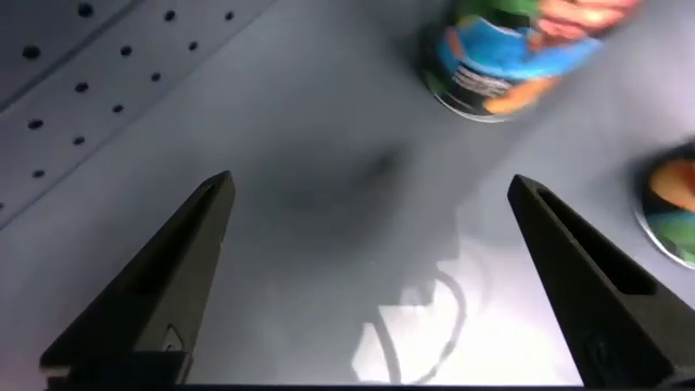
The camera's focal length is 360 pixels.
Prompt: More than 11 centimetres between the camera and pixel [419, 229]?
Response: yes

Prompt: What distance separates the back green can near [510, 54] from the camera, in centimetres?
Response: roughly 13.1 centimetres

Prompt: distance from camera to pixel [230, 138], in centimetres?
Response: roughly 18.5 centimetres

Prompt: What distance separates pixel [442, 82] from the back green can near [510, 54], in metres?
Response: roughly 0.045 metres

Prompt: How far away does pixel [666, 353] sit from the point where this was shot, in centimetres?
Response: roughly 6.6 centimetres

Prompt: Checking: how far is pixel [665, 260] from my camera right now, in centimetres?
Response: roughly 17.1 centimetres

